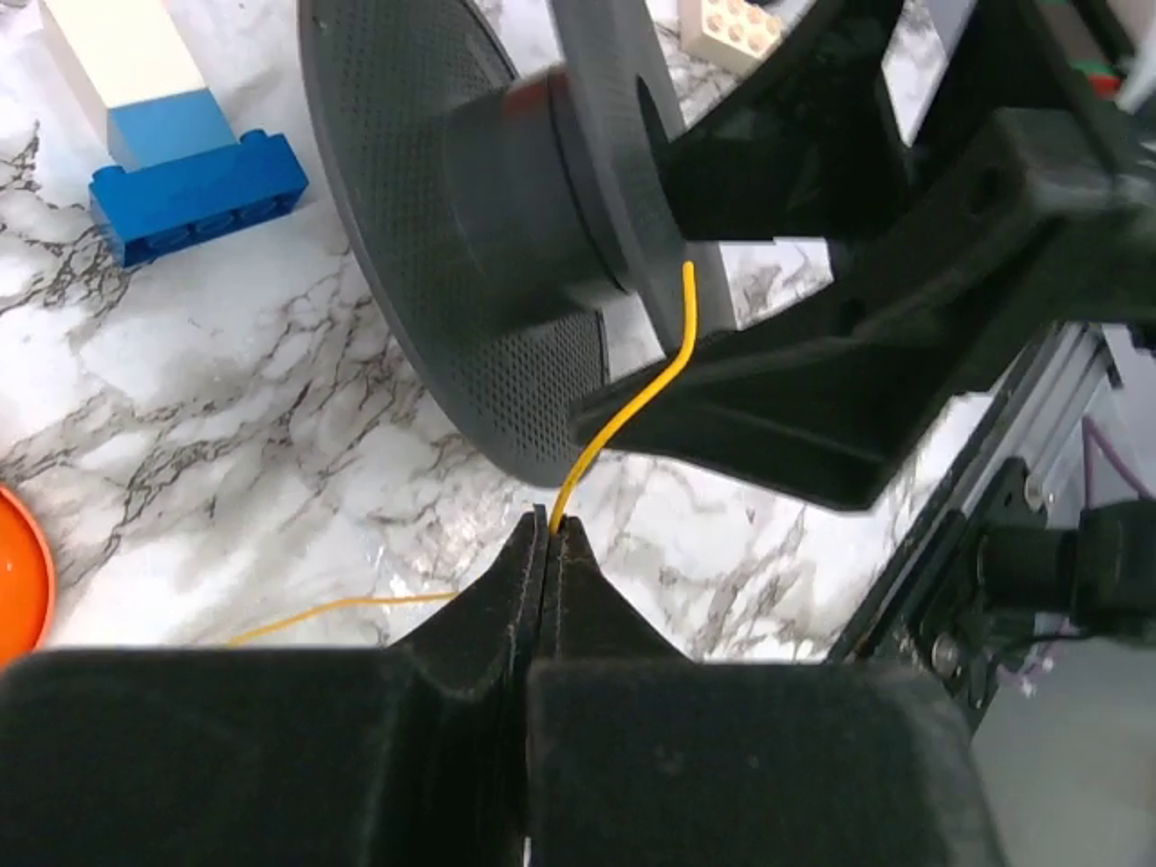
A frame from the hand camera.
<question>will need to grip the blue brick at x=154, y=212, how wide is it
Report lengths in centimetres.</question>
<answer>2.9 centimetres</answer>
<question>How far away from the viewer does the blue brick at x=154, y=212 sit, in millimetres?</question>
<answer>222 millimetres</answer>
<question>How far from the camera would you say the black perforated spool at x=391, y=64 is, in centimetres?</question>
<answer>19.5 centimetres</answer>
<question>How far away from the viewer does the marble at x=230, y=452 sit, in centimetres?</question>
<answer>25.9 centimetres</answer>
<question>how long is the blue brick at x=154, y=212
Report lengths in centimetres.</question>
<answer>6.6 centimetres</answer>
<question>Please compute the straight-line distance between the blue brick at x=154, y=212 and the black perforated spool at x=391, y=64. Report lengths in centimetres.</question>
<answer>9.3 centimetres</answer>
